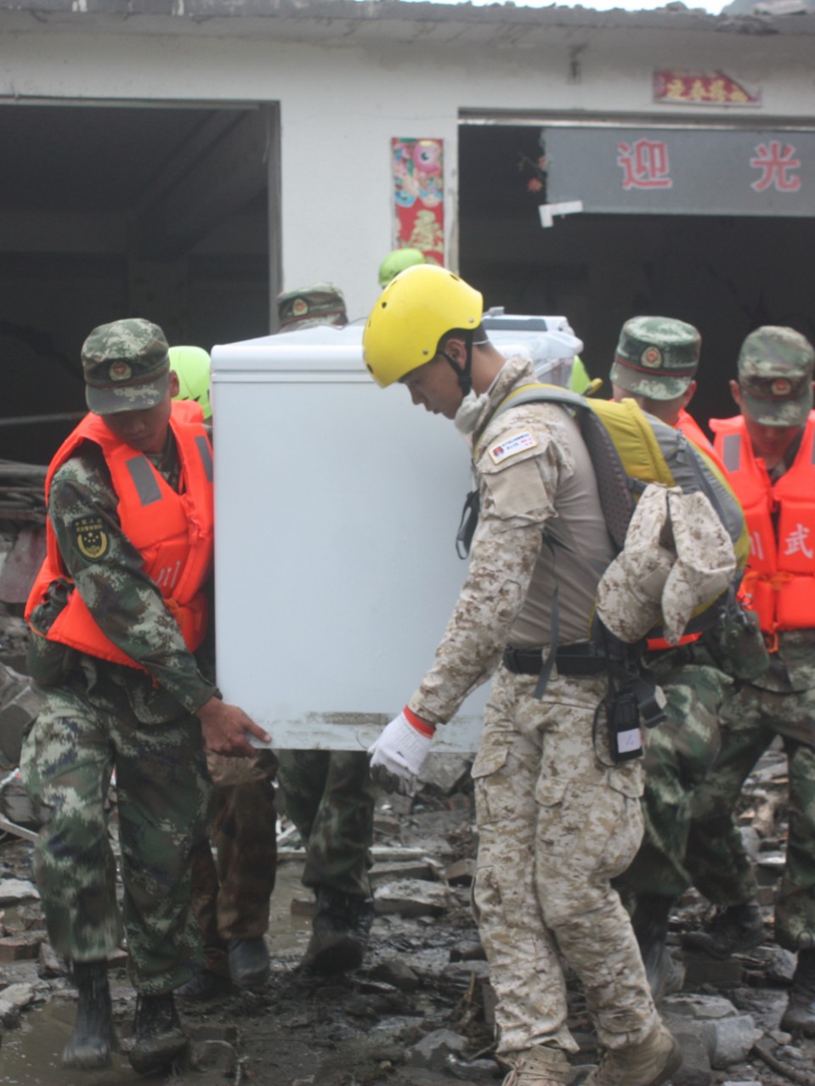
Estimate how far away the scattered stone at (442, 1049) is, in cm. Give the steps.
Edges: (416, 1066), (459, 1033)
Physical size ≈ 13.7 cm
Size in pixels = sqrt((459 - 416)^2 + (1066 - 1033)^2) = 54 px
Focal length ≈ 1450 px
Depth = focal length * physical size / size in pixels = 1450 * 13.7 / 54 = 367.9 cm
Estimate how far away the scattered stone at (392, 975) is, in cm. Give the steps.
Edges: (375, 965), (420, 984)
Physical size ≈ 14.5 cm
Size in pixels = sqrt((420 - 375)^2 + (984 - 965)^2) = 49 px
Depth = focal length * physical size / size in pixels = 1450 * 14.5 / 49 = 429.1 cm
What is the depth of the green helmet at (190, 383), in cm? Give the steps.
Edges: (202, 348), (205, 420)
Physical size ≈ 27.3 cm
Size in pixels = sqrt((205 - 202)^2 + (420 - 348)^2) = 72 px
Depth = focal length * physical size / size in pixels = 1450 * 27.3 / 72 = 549.8 cm
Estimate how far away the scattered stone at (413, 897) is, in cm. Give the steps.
Edges: (373, 898), (452, 898)
Physical size ≈ 28.5 cm
Size in pixels = 452 - 373 = 79 px
Depth = focal length * physical size / size in pixels = 1450 * 28.5 / 79 = 523.1 cm
